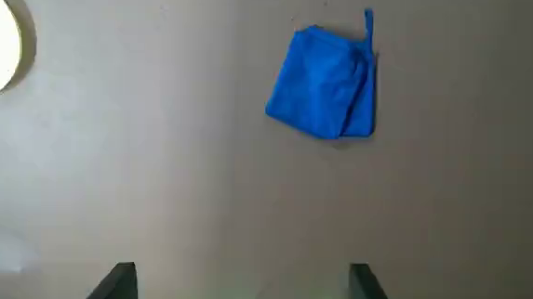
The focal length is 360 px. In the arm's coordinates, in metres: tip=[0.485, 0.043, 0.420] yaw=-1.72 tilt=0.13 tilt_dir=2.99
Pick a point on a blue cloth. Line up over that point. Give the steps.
Blue cloth: pixel (323, 97)
Where the gripper would land: (260, 109)
Gap right in the picture: about 0.094 m
Gap up in the picture: about 0.022 m
Picture right, in the arm's axes = (cos(yaw), sin(yaw)) = (cos(-1.72), sin(-1.72)) = (-0.149, -0.989)
Picture up, in the arm's axes = (-sin(yaw), cos(yaw)) = (0.989, -0.149)
Move = gap right * picture right + gap up * picture up = 0.094 * (-0.149, -0.989) + 0.022 * (0.989, -0.149) = (0.008, -0.096) m
Target = tip + move = (0.485, 0.043) + (0.008, -0.096) = (0.493, -0.053) m
Length of the move = sqrt(0.008^2 + (-0.096)^2) = 0.096 m
Lined up to begin with (within 0.02 m)? 0.096 >= 0.02, so no
